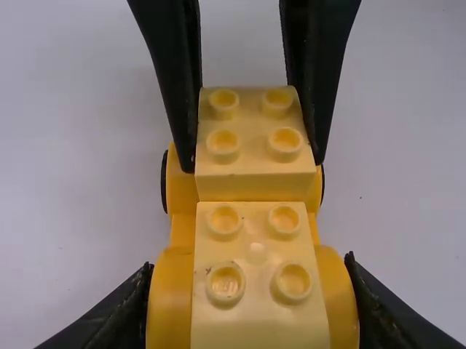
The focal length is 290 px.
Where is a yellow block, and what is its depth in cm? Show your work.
Pixel: (258, 298)
Endpoints: (194, 275), (318, 275)
Size in the image = 318 − 194 = 124 px
Real size ≈ 3.1 cm
Distance = focal length × real size ÷ size in the image = 290 × 3.1 ÷ 124 = 7.2 cm
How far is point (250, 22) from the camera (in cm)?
22.5
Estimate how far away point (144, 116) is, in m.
0.161
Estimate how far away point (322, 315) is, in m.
0.065
